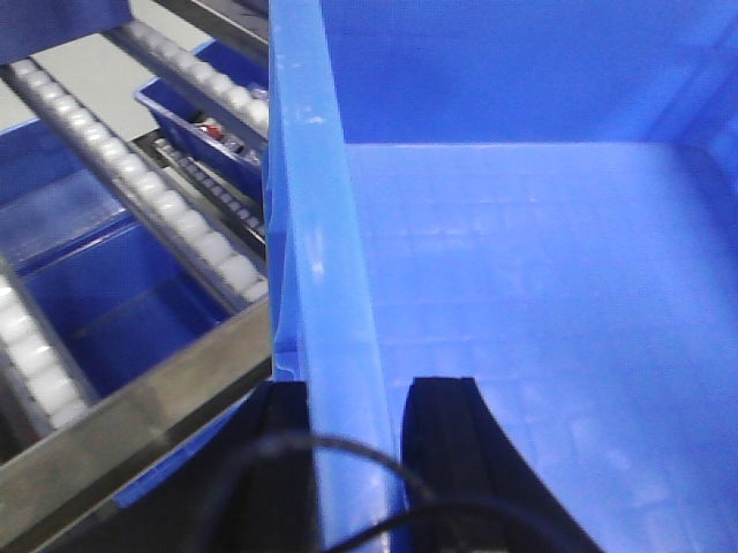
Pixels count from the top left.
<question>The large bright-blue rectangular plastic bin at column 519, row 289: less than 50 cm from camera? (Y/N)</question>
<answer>Y</answer>
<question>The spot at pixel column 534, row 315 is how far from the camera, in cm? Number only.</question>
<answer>31.2</answer>
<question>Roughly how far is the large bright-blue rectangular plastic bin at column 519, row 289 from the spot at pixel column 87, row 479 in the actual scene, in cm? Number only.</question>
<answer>30.0</answer>
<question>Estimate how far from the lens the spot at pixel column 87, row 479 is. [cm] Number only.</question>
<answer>37.5</answer>
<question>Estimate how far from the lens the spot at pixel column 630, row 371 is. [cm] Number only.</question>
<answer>30.5</answer>
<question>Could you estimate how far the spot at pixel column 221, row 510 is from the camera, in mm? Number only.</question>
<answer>74</answer>
